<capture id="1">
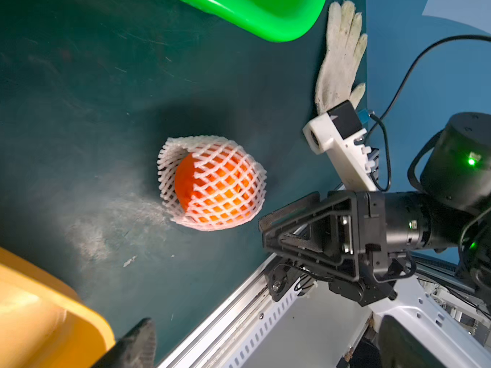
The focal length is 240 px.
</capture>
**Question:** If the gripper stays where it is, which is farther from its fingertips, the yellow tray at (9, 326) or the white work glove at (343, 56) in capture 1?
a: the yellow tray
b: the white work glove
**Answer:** b: the white work glove

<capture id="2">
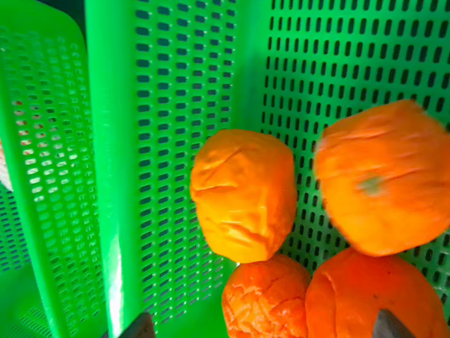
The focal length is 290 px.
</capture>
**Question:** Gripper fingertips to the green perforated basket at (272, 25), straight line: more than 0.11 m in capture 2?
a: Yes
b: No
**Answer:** a: Yes

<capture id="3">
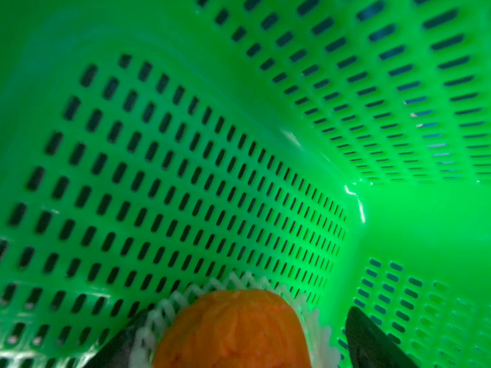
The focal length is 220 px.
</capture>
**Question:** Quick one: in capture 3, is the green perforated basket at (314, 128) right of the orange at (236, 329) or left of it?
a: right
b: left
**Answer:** a: right

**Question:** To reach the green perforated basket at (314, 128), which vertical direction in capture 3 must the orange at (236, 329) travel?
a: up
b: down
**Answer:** a: up

